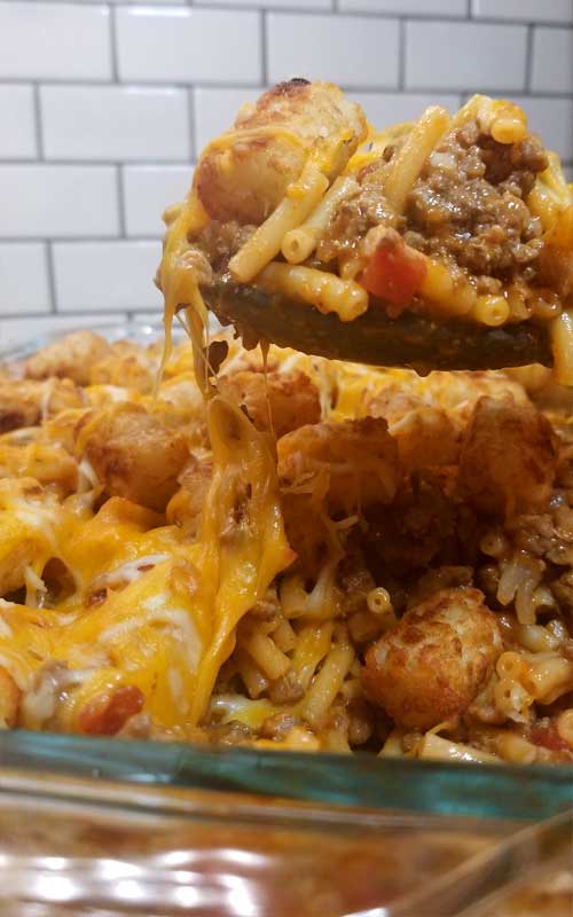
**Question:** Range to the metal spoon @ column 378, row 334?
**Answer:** It's roughly 29.2 cm from the lens.

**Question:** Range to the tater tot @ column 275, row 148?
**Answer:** It's roughly 29.1 cm from the lens.

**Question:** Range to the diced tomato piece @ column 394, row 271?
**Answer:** It's roughly 27.7 cm from the lens.

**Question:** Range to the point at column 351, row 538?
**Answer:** It's roughly 32.6 cm from the lens.

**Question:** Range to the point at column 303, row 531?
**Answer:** It's roughly 31.9 cm from the lens.

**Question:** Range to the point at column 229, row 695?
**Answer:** It's roughly 30.3 cm from the lens.

